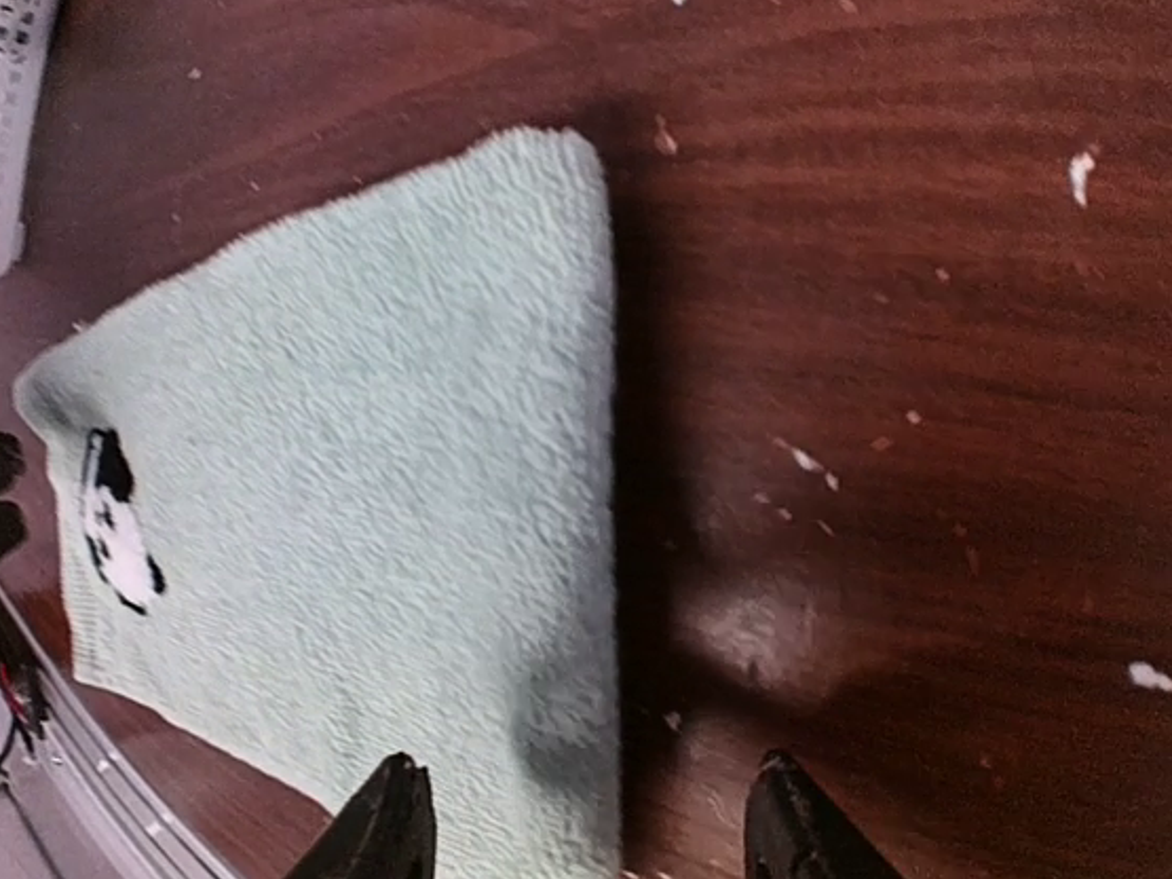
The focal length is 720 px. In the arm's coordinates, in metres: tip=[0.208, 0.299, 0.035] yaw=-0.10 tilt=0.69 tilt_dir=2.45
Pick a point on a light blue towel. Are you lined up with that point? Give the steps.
Light blue towel: at (355, 408)
Spot straight below the gripper: (631, 753)
Error right in the picture ~ -0.053 m
Error up in the picture ~ 0.053 m
Picture right, in the arm's axes = (cos(yaw), sin(yaw)) = (cos(-0.10), sin(-0.10)) = (0.995, -0.100)
Picture up, in the arm's axes = (-sin(yaw), cos(yaw)) = (0.100, 0.995)
Move = error right * picture right + error up * picture up = -0.053 * (0.995, -0.100) + 0.053 * (0.100, 0.995) = (-0.047, 0.058) m
Goal = tip + move = (0.208, 0.299) + (-0.047, 0.058) = (0.161, 0.357) m
Distance to move = sqrt((-0.047)**2 + 0.058**2) = 0.075 m
Lined up (within 0.02 m)? 0.075 >= 0.02, so no
